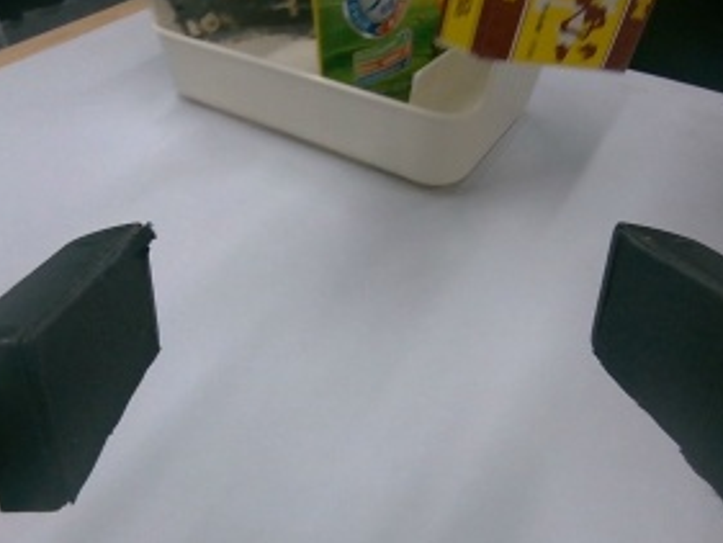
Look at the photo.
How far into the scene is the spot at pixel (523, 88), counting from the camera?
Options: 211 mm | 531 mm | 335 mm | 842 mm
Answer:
335 mm
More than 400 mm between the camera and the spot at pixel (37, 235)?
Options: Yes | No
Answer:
No
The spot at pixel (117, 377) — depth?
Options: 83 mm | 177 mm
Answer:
83 mm
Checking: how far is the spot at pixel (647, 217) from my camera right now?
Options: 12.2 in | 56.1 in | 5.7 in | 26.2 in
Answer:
12.2 in
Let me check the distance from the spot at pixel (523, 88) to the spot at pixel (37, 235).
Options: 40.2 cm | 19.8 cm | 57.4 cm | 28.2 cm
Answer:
28.2 cm
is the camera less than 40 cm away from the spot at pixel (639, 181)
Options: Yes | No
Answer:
Yes
